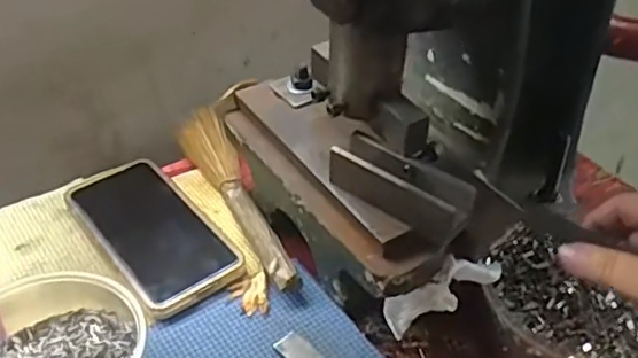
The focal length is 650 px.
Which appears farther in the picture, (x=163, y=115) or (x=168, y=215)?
(x=163, y=115)

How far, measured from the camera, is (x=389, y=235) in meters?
0.394

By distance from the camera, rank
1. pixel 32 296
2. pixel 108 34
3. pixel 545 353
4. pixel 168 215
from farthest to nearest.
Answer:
pixel 108 34, pixel 168 215, pixel 32 296, pixel 545 353

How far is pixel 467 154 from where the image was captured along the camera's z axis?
0.480m

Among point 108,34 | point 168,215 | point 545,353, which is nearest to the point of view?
point 545,353

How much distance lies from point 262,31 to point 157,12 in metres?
0.117

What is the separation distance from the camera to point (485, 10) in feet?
1.441

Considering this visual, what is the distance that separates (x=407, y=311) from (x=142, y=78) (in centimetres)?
41.8

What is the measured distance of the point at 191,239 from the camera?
486mm

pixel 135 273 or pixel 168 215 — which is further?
pixel 168 215

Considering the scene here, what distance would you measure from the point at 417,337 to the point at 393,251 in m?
0.061

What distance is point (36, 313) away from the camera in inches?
16.76

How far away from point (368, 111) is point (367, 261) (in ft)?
0.315

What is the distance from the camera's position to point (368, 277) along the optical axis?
395 millimetres

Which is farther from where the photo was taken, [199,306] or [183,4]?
[183,4]

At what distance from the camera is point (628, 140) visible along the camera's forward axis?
89.4cm

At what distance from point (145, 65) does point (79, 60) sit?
0.067m

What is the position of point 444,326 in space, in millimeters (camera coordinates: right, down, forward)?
(84, 98, 435)

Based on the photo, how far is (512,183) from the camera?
531mm

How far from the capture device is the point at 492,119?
46.2 cm

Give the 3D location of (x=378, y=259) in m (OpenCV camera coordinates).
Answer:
(0.036, 0.049, 0.396)

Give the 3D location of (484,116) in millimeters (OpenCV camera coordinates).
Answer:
(118, -45, 466)

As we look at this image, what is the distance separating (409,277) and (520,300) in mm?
90
